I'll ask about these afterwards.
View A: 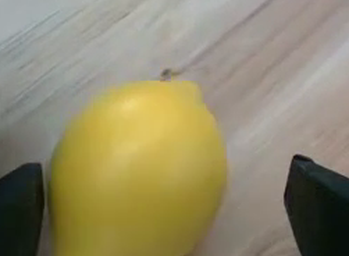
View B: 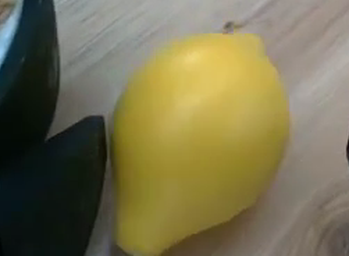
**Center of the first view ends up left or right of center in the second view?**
right

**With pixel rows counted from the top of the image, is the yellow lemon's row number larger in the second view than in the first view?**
no

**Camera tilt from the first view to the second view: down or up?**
down

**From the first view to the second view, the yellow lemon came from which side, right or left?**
left

